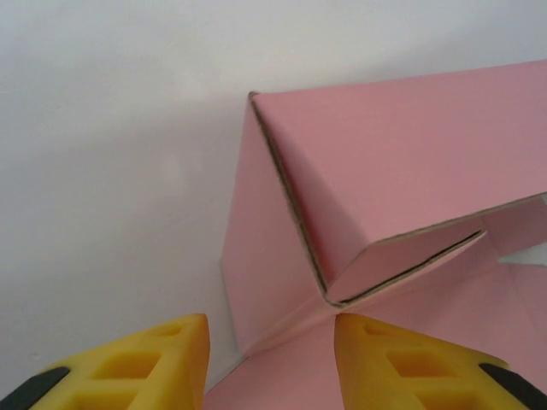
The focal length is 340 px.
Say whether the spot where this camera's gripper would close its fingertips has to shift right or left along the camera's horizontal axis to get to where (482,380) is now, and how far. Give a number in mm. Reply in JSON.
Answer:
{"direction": "right", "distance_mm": 36}

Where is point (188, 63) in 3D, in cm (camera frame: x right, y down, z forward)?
(-4.5, -7.8, 18.3)

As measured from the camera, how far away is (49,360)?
0.402 ft

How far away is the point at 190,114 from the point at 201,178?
37 mm

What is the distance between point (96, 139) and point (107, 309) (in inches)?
3.08

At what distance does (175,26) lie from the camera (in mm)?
191

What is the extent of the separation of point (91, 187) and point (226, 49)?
108 millimetres

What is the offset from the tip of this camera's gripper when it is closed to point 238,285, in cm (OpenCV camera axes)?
(-1.4, -0.5, 2.9)

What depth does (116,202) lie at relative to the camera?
14.8 centimetres

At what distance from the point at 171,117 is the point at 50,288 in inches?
3.69

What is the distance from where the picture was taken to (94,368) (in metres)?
0.06

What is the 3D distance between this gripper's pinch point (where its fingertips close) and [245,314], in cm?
2.8

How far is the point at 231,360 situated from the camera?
135 millimetres

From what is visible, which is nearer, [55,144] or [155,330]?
[155,330]

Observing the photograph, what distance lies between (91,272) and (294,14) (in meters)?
0.19

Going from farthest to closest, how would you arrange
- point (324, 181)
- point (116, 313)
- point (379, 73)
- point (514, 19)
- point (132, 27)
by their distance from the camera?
point (514, 19) > point (379, 73) > point (132, 27) > point (116, 313) > point (324, 181)

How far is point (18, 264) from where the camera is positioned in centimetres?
13.1

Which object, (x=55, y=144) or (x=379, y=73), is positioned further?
(x=379, y=73)

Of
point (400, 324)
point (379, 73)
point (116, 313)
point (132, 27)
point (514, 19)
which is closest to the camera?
point (116, 313)

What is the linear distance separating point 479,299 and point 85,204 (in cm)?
19.7

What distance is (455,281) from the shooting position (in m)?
0.17

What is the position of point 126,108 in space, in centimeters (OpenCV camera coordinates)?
(-7.1, -4.8, 16.6)

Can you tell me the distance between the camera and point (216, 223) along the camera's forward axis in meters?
0.15

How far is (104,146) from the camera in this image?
156 millimetres

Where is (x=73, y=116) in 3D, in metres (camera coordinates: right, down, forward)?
(-0.094, -0.042, 0.158)

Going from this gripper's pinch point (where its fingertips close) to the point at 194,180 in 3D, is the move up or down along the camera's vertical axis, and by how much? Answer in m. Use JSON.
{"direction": "up", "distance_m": 0.046}

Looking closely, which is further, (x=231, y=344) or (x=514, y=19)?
(x=514, y=19)
